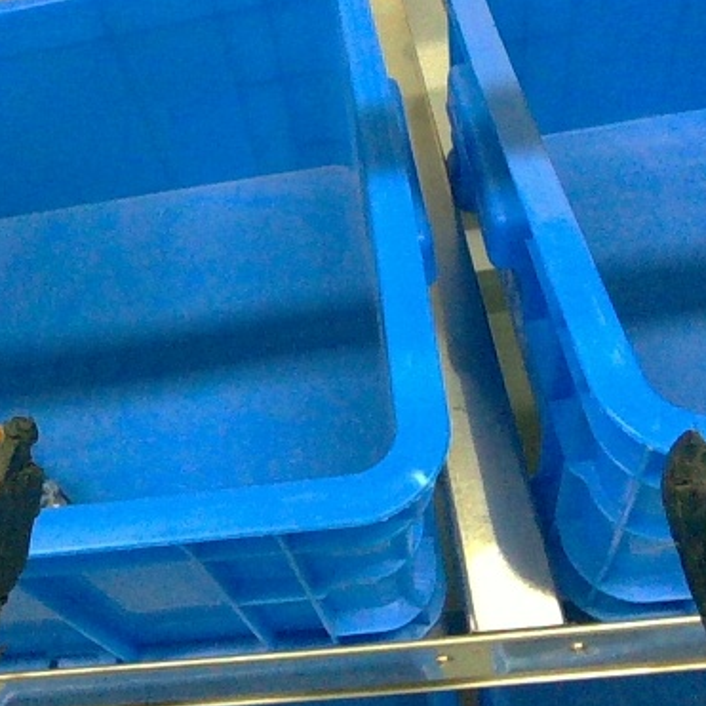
The side offset from the fingertips to the blue bin @ (231,529) works out to 0.9 inches to the left.
Looking down the gripper's axis, the fingertips are behind the blue bin @ (231,529) by 2.8 inches.
In the wrist camera image, the vertical offset of the blue bin @ (231,529) from the gripper's pointing line is 3.5 inches down.
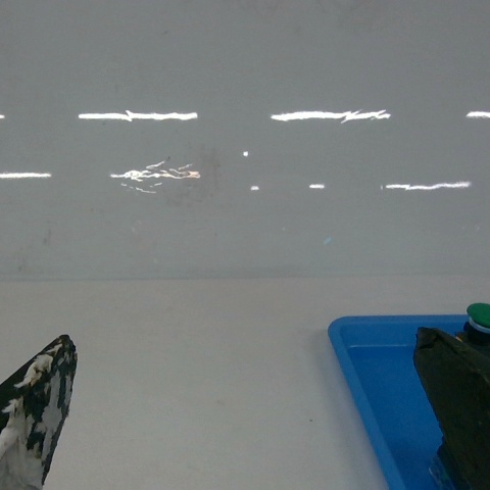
The side offset from the fingertips to the green button @ (487,315) works out to 10.8 inches to the right.
Looking down the gripper's axis, the fingertips are behind the blue box @ (368,369) by 10.2 inches.
In the wrist camera image, the vertical offset of the blue box @ (368,369) from the gripper's pointing line is 10.7 inches down.
